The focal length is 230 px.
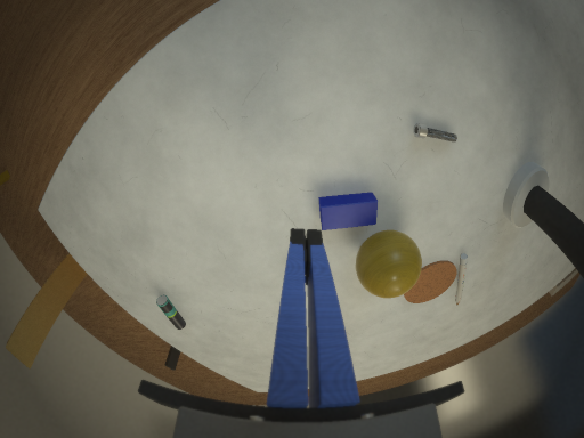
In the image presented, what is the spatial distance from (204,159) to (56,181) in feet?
0.827

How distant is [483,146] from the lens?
0.165m

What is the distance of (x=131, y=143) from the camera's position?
173 millimetres

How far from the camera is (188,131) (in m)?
0.171

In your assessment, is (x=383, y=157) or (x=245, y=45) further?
(x=383, y=157)

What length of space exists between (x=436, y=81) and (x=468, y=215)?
15.7 cm

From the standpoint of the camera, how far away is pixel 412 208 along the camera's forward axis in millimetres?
208

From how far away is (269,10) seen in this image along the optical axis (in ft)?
0.385

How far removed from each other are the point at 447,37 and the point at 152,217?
0.341 meters

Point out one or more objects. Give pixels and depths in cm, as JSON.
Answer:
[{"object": "coaster", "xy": [432, 282], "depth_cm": 26.6}, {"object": "block", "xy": [348, 210], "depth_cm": 19.0}, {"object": "bolt", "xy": [424, 131], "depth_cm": 15.4}, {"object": "pen", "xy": [461, 277], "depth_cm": 25.6}, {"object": "ball", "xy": [388, 264], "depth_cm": 17.5}, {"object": "battery", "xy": [170, 311], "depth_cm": 29.4}]

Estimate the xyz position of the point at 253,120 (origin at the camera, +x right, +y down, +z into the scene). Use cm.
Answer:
(-3.0, -7.8, 16.7)

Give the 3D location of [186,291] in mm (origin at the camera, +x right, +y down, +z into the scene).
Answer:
(-150, 103, 288)

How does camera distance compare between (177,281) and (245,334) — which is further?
(245,334)

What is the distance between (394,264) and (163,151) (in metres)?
0.226

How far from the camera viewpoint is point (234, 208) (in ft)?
0.695

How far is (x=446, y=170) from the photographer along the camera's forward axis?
0.183 metres

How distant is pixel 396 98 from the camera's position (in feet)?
0.499

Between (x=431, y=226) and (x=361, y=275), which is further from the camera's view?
(x=431, y=226)
